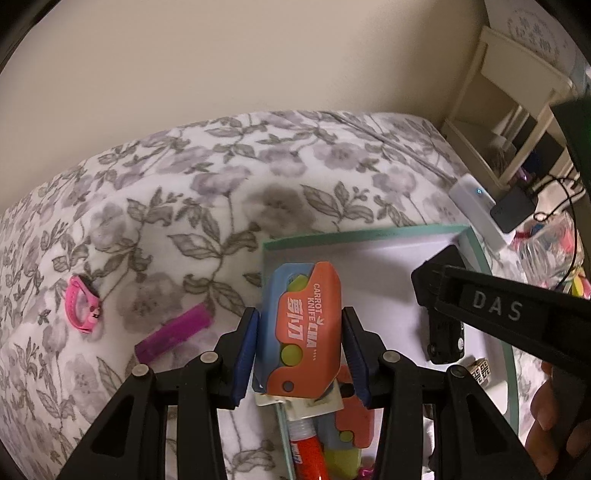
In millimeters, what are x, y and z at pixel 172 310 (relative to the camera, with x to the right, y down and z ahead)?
(-108, 61, 178)

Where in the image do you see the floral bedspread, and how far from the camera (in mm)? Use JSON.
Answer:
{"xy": [207, 182], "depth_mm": 251}

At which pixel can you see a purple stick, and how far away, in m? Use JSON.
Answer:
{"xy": [173, 333], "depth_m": 0.161}

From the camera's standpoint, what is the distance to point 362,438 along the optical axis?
0.381 ft

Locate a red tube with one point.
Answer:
(310, 456)

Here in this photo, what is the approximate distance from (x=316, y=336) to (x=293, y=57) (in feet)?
1.235

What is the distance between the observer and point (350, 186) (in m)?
0.261

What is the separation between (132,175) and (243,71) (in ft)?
0.736

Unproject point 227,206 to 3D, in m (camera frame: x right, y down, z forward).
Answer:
(-0.070, -0.036, 0.235)

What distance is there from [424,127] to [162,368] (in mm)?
534

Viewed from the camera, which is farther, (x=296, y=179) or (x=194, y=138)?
(x=194, y=138)

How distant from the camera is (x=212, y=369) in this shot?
7.0 centimetres

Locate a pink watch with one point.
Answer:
(83, 310)

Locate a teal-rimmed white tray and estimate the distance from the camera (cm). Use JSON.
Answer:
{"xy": [359, 233], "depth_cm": 19.5}

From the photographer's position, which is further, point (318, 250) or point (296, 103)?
point (296, 103)

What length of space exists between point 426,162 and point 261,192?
0.243 m

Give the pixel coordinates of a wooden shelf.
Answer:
(515,118)

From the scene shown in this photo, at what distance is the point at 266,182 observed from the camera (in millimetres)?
255

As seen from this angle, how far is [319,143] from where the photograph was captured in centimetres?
29.9

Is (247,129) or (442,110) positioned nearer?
(247,129)

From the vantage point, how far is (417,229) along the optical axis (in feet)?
0.665

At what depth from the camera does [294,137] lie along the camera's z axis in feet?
0.994

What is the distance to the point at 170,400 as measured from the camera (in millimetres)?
61
